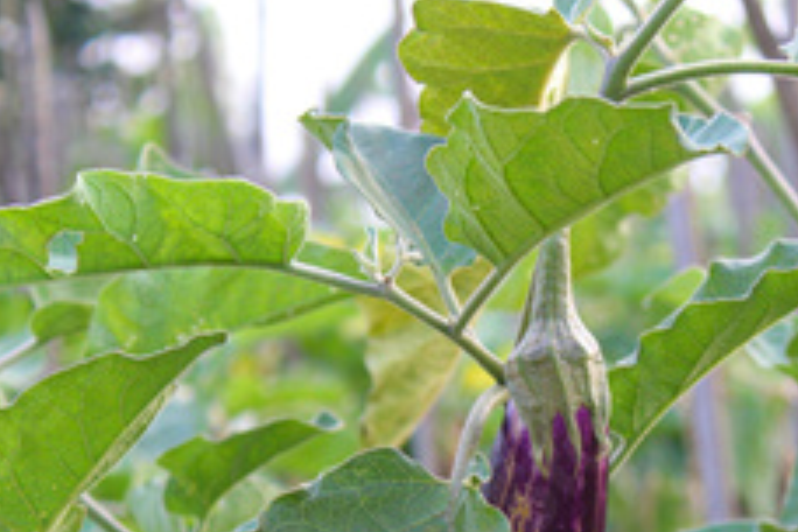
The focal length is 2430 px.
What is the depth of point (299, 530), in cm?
52.4
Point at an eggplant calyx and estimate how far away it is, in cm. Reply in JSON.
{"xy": [554, 355], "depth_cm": 53.4}
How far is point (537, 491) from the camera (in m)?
0.534
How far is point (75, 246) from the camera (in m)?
0.547
